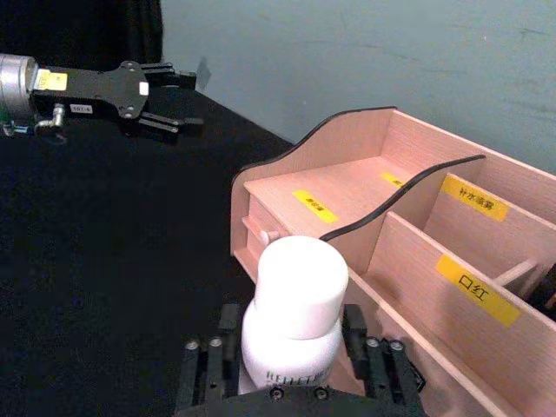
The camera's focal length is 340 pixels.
Let me know the depth of pixel x=29, y=41. Answer in centimeters. Tell me briefly.
Answer:
Depth: 75.2 centimeters.
Is pixel x=364, y=301 farther from the camera than pixel x=387, y=122? (yes/no)
Answer:
No
How far does pixel x=138, y=102 lie from the point of view of this shot in centimeters? Answer in a sentence.
Answer:
That's 32.2 centimeters.
what depth is the facial cleanser located at x=295, y=296 at
Answer in centimeters. Tell me briefly.
Answer:
Around 12.1 centimeters.
Any idea how far pixel x=387, y=122 is from pixel x=29, y=41 in centimeters? Tell me briefly.
Answer:
Around 82.0 centimeters, point to point.
closest to cam between pixel x=19, y=301 and pixel x=83, y=236? Answer in a sentence.
Answer:
Pixel x=19, y=301 is nearer.
I'd like to know the distance between the facial cleanser located at x=295, y=296 and pixel x=254, y=399. Answer in centimeters. Tell me briefly.
Answer:
roughly 3.5 centimeters
What is the Euclidean distance between pixel x=364, y=301 and pixel x=19, y=301 in centimeters? Tell me briefly.
Answer:
Around 27.6 centimeters.
